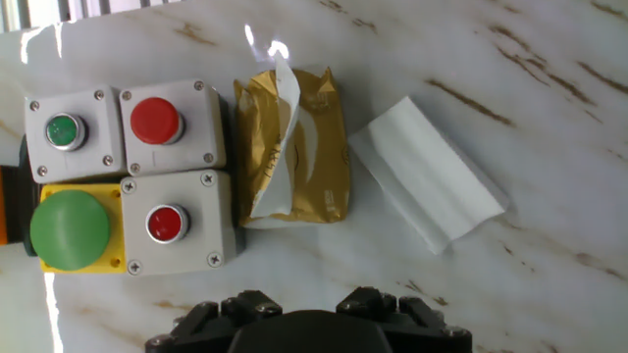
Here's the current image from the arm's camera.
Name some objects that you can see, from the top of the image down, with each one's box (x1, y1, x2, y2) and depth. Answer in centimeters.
- gold tissue packet: [234, 69, 350, 227]; 35.7 cm
- white folded tissue: [348, 97, 508, 254]; 40.2 cm
- orange and black object: [0, 138, 41, 257]; 39.5 cm

